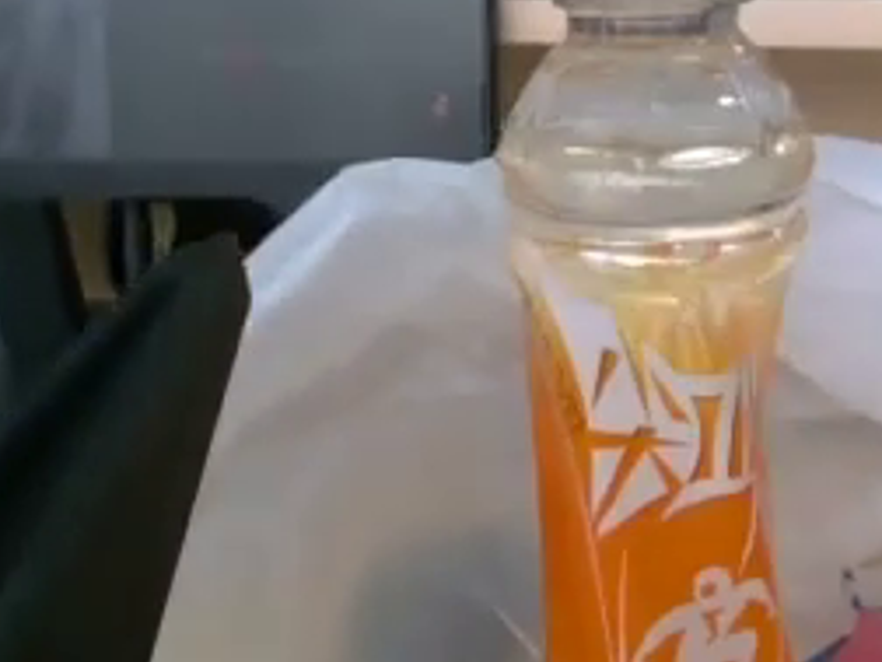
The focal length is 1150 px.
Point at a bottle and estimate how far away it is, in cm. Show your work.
Location: (659, 141)
Edge pixels: (525, 315), (777, 317)
Apparent span = sqrt((777 - 525)^2 + (317 - 315)^2) = 252 px
Actual span ≈ 5.1 cm
Distance from the camera = focal length * actual span / apparent span = 1150 * 5.1 / 252 = 23.3 cm
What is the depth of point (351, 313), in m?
0.269
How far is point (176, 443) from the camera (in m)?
0.100
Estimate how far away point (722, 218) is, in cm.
21.8
